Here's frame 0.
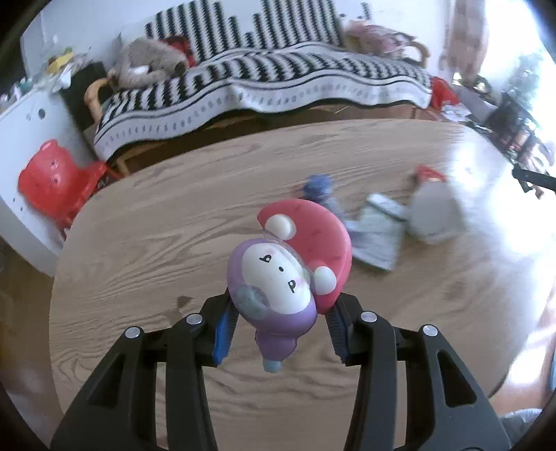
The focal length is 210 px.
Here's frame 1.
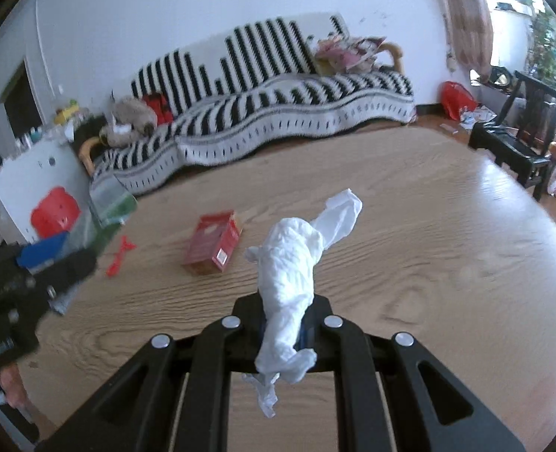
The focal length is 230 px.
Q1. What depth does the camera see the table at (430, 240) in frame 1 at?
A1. 21.6 centimetres

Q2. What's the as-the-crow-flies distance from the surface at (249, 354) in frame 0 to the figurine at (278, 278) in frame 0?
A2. 13.6 centimetres

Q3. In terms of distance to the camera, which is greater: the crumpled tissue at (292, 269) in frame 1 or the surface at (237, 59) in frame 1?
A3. the surface at (237, 59) in frame 1

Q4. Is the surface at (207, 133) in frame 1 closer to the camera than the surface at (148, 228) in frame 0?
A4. no

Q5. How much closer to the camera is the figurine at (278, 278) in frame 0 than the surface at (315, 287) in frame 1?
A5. 13.5 centimetres

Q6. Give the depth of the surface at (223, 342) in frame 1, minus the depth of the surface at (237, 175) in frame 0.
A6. -24.0 centimetres

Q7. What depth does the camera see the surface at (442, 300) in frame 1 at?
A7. 16.4 centimetres

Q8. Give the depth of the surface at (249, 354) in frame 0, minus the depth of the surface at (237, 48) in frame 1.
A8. -87.2 centimetres

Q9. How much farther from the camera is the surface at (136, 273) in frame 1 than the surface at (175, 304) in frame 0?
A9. 9.6 centimetres

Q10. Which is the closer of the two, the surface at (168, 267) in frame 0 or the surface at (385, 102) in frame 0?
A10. the surface at (168, 267) in frame 0

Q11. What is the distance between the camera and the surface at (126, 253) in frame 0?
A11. 24.0 centimetres

